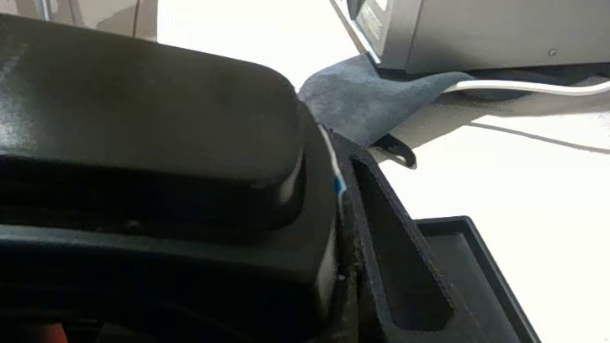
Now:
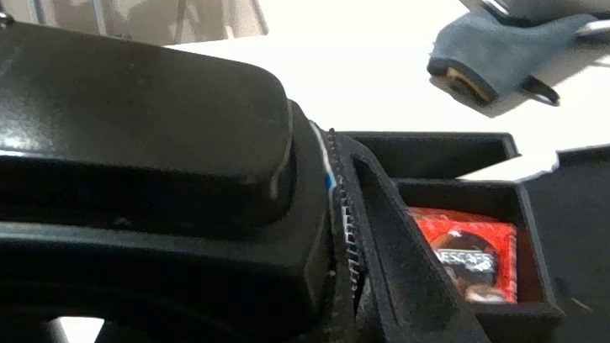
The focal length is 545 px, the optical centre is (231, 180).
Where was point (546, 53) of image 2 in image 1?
[406, 111]
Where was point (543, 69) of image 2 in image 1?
[408, 128]
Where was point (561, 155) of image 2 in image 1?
hidden
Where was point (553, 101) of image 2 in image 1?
[410, 164]
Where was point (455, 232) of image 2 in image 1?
hidden
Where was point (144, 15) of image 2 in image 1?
[110, 29]
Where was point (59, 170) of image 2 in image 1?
on the gripper
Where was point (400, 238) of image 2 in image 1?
on the gripper
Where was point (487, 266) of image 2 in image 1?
out of view
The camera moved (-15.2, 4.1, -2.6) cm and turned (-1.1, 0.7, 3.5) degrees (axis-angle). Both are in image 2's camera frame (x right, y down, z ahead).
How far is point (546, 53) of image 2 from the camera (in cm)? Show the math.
In image 1: (406, 111)
Lens distortion: small
Corrected for the turn = (406, 111) rotated by (1.1, -0.7, -3.5) degrees = (394, 90)
Parallax in x = 394 − 546 = -152 px
Pixels from centre = 394 − 231 = 163 px
Depth = (focal length × move right − pixels from centre × move ahead) ÷ parallax = (545 × (-15.2) − 163 × (-2.6)) ÷ (-152) = (-8284 − (-423.8)) ÷ (-152) = -7860.2 ÷ (-152) = 51.7 cm
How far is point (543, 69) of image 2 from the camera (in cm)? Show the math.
In image 1: (408, 128)
Lens distortion: small
Corrected for the turn = (408, 128) rotated by (1.1, -0.7, -3.5) degrees = (397, 107)
Parallax in x = 397 − 543 = -146 px
Pixels from centre = 397 − 231 = 166 px
Depth = (focal length × move right − pixels from centre × move ahead) ÷ parallax = (545 × (-15.2) − 166 × (-2.6)) ÷ (-146) = (-8284 − (-431.6)) ÷ (-146) = -7852.4 ÷ (-146) = 53.8 cm
